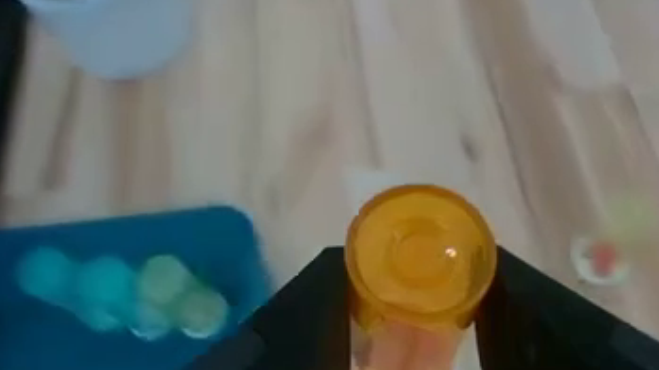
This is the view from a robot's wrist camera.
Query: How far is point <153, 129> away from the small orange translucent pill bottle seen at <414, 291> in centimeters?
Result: about 34.1 centimeters
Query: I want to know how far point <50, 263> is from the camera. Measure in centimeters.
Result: about 29.3 centimeters
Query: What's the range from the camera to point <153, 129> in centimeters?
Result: about 40.2 centimeters
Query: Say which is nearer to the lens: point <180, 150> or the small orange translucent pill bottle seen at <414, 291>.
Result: the small orange translucent pill bottle seen at <414, 291>
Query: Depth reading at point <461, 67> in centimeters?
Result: about 38.3 centimeters
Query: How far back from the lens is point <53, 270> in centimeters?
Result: about 29.1 centimeters
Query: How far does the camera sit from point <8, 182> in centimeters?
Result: about 40.2 centimeters
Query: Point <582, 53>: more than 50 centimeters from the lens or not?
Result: no
